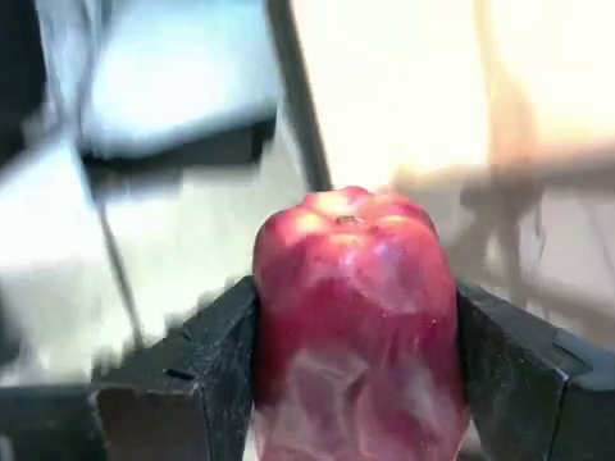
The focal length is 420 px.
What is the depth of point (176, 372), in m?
0.061
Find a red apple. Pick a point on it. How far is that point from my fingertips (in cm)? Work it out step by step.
Where the fingertips would meet: at (364, 298), depth: about 10.9 cm
Red apple: at (359, 379), depth: about 8.1 cm
Forward = object depth - fingertip depth = 8.1 - 10.9 = -2.8 cm
Right of the fingertips: about -0.4 cm
Down from the fingertips: about 1.1 cm
Distance = sqrt(forward^2 + right^2 + down^2) = sqrt((-2.8)^2 + (-0.4)^2 + 1.1^2) = 3.0 cm
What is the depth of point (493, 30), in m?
0.200
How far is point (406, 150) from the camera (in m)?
0.243
